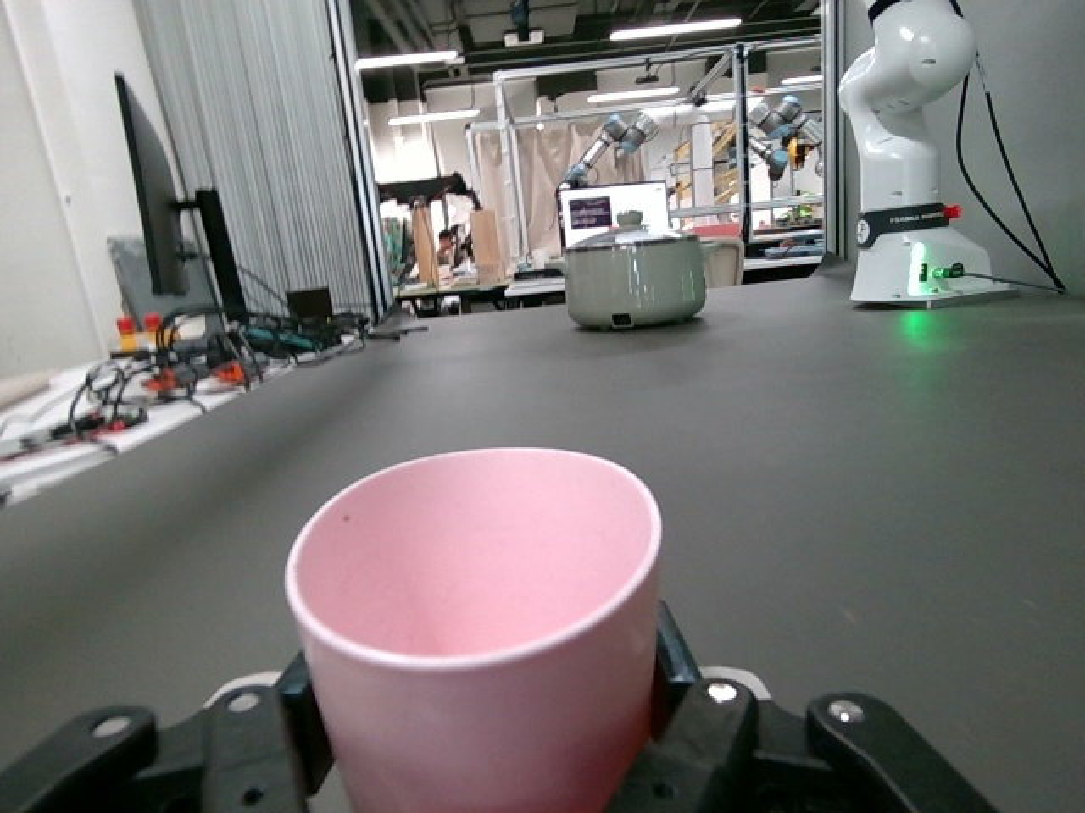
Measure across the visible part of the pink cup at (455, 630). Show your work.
True span: about 5.8 cm
Endpoints: (300, 630), (655, 630)
Apparent span = 655 - 300 = 355 px
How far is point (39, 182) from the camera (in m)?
2.20
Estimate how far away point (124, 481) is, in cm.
53.4
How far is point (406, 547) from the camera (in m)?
0.14
